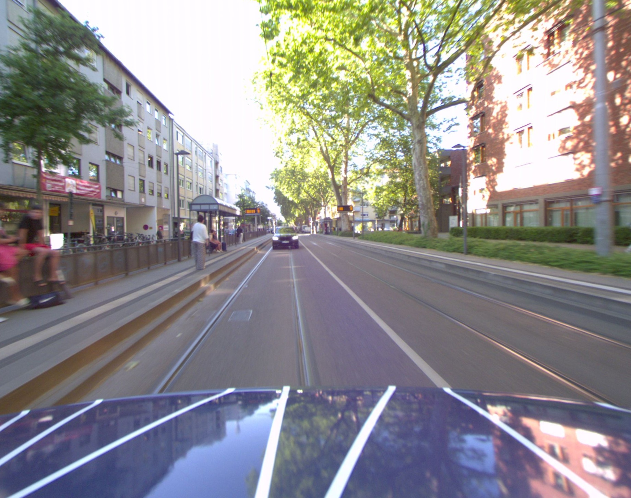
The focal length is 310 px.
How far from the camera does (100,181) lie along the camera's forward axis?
21.3 m

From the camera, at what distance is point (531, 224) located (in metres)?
26.4

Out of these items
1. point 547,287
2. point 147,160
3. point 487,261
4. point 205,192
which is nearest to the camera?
point 547,287

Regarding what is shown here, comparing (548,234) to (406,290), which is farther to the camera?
(548,234)

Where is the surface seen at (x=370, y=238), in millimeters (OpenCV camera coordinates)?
(4706, -1041, 28259)

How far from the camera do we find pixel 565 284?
763 centimetres

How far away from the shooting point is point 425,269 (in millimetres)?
11514

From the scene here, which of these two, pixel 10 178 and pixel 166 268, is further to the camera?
pixel 10 178

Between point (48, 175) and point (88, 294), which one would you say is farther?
point (48, 175)

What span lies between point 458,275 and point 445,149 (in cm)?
4439

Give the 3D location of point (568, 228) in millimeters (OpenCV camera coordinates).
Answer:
(15469, -1331, 20904)

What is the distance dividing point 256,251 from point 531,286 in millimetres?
15650

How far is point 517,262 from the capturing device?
10803 mm

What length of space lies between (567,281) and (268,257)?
1307 cm

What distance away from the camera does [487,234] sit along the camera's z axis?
2816 cm

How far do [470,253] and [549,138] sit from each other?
55.2 feet

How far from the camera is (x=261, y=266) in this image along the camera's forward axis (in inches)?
529

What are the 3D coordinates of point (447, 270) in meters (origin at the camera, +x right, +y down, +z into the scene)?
(3.99, 0.61, 10.13)

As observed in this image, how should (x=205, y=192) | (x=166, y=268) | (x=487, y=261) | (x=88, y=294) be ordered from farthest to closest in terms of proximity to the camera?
1. (x=205, y=192)
2. (x=487, y=261)
3. (x=166, y=268)
4. (x=88, y=294)

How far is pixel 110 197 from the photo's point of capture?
22428mm

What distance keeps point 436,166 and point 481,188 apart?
59.2 ft

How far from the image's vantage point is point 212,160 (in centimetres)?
5453

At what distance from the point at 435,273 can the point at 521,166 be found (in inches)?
854
